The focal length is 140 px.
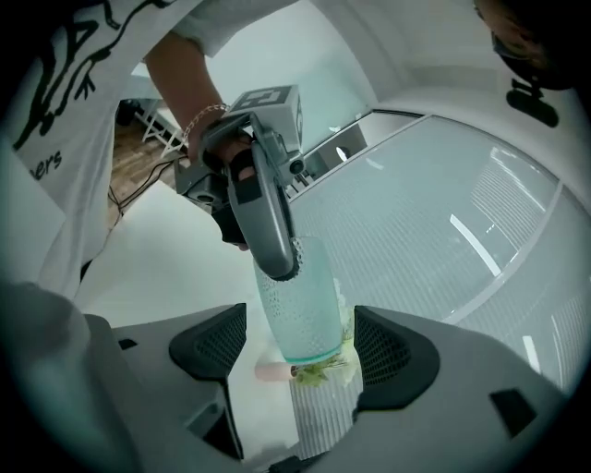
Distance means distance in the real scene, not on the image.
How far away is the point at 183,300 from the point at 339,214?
759 mm

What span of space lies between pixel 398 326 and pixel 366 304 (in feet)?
1.676

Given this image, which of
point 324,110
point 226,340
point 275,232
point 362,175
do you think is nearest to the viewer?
point 226,340

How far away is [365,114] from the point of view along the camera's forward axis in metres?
1.331

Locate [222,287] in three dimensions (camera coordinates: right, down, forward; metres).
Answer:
(-0.225, 0.155, 0.378)

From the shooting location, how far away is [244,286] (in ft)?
1.468

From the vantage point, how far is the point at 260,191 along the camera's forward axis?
10.7 centimetres

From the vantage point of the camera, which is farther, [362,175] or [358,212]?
[362,175]

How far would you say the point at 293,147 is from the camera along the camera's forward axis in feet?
0.475

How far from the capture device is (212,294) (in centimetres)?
34.2

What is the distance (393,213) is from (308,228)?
0.470 meters

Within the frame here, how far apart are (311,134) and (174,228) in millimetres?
1791

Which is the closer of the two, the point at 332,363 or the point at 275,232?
the point at 275,232

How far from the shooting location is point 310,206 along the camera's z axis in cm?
94.3

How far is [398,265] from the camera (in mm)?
447

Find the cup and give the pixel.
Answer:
(300, 309)

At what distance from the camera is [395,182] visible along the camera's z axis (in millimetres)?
621

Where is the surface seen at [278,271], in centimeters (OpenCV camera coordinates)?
(-1.5, 2.8, 10.9)
